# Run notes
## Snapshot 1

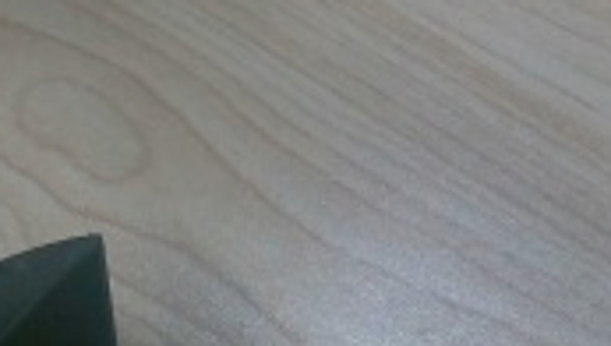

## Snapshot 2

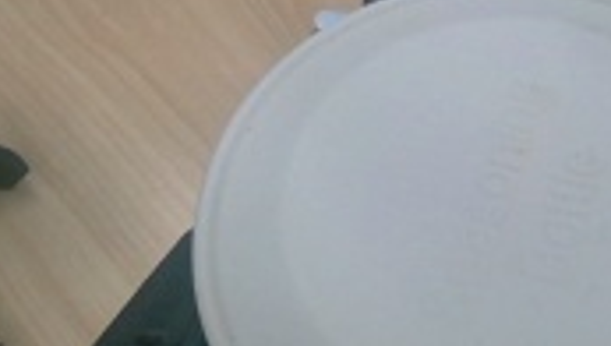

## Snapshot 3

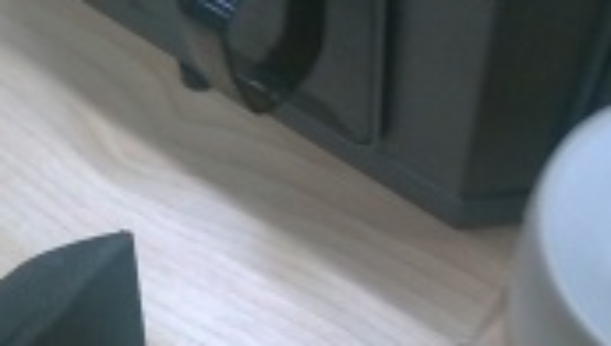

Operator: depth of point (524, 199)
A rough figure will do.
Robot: 9 inches
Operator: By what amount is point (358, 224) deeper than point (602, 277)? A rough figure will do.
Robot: 6 inches
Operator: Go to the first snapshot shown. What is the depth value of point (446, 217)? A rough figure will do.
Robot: 4 inches
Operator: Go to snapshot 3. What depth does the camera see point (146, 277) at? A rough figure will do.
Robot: 10 inches
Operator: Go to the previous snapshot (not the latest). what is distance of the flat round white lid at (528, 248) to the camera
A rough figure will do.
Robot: 3 inches
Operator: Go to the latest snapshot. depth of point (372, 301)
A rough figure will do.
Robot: 10 inches
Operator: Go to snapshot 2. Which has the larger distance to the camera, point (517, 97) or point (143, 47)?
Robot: Point (143, 47)
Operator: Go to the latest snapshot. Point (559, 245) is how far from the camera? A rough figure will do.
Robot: 4 inches
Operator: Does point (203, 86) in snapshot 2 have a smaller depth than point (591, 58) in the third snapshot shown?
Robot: No
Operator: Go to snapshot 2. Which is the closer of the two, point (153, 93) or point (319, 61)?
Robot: Point (319, 61)
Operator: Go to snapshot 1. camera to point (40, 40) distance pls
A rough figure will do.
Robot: 5 inches
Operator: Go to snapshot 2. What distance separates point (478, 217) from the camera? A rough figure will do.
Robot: 3 inches
